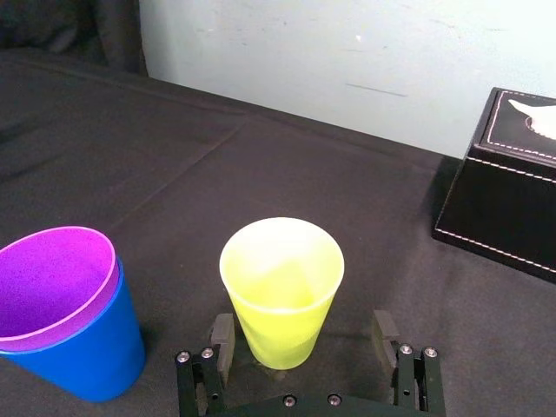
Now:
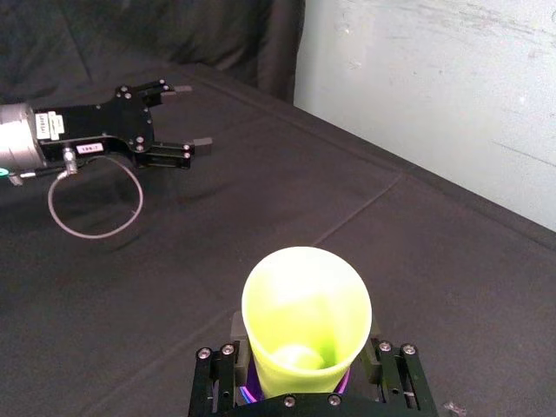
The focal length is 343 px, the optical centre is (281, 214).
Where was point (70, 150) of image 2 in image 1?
out of view
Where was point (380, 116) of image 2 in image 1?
[244, 81]
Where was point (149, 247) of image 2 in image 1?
out of view
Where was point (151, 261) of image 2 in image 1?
out of view
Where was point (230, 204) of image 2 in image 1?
[55, 175]
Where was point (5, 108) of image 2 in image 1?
out of view
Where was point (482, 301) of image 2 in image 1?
[325, 210]
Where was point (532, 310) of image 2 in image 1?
[370, 207]
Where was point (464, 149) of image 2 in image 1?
[324, 97]
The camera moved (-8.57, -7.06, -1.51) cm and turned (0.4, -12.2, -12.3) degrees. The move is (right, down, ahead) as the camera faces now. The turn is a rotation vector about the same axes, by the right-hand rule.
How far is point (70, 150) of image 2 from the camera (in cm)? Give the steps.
In image 1: out of view, so can't triangulate
Depth by eye: about 30.6 cm
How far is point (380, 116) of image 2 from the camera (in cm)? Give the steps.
In image 1: (244, 81)
Lens distortion: small
Without the rotation = (244, 81) rotated by (-0.4, 12.2, 12.3) degrees = (346, 86)
Parallax in x = 346 - 380 = -34 px
Pixels from centre = 346 - 281 = 65 px
Depth = (focal length * move right - pixels from centre * move ahead) / parallax = (343 * (-8.57) - 65 * (-1.51)) / (-34) = (-2939.51 - (-98.15)) / (-34) = -2841.36 / (-34) = 83.6 cm
